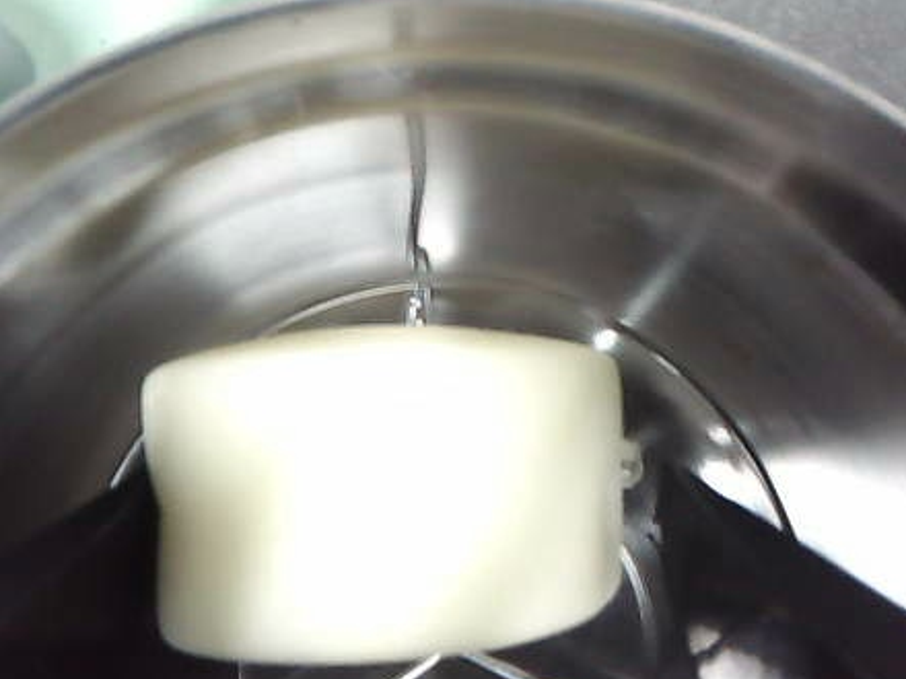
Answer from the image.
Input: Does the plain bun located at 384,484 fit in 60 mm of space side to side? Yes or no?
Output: yes
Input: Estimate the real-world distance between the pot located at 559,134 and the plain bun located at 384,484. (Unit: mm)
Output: 43 mm
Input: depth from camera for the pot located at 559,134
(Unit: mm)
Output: 104 mm
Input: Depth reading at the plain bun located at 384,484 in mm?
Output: 95 mm
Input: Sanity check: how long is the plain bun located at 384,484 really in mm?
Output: 55 mm
